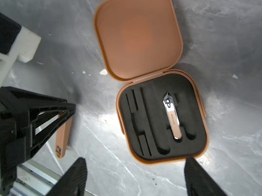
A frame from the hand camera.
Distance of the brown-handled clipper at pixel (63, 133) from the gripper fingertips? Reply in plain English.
The gap between the jaw tips and the brown-handled clipper at pixel (63, 133) is about 17.9 centimeters.
